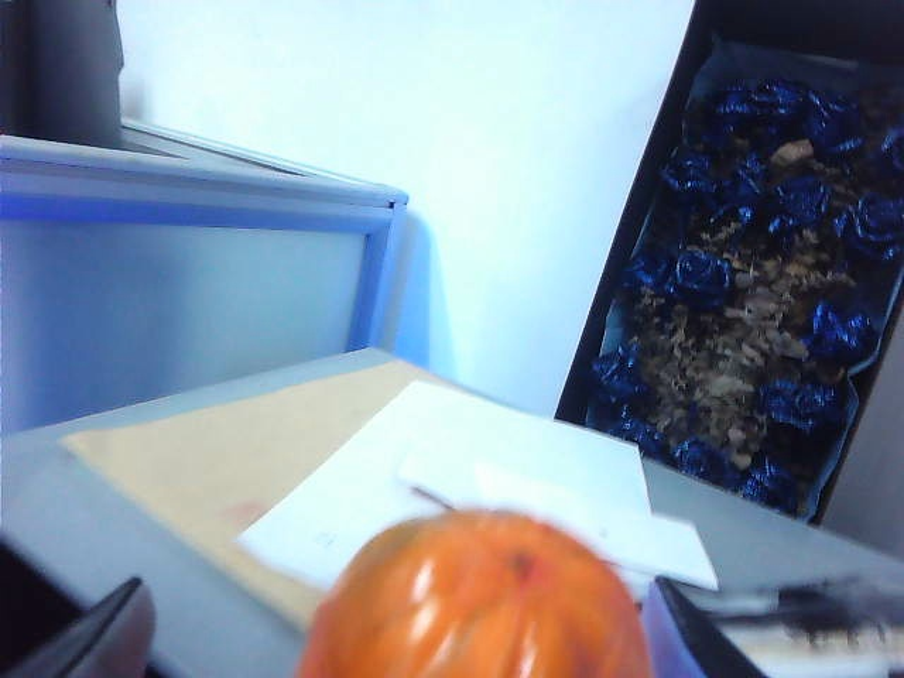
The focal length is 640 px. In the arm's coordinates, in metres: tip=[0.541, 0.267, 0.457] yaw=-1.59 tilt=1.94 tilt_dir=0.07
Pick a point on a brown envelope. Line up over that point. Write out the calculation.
Brown envelope: pixel (212, 465)
Going straight down, the gripper lands: below the picture
Gap right in the picture ≈ -0.086 m
Gap up in the picture ≈ 0.171 m
Picture right, in the arm's axes = (cos(yaw), sin(yaw)) = (cos(-1.59), sin(-1.59)) = (-0.019, -1.000)
Picture up, in the arm's axes = (-sin(yaw), cos(yaw)) = (1.000, -0.019)
Move = gap right × picture right + gap up × picture up = -0.086 × (-0.019, -1.000) + 0.171 × (1.000, -0.019) = (0.173, 0.083) m
New position = tip + move = (0.541, 0.267) + (0.173, 0.083) = (0.714, 0.350) m
Distance to move = √(0.173² + 0.083²) = 0.192 m
Lined up before the move (within 0.02 m)? 0.192 ≥ 0.02, so no
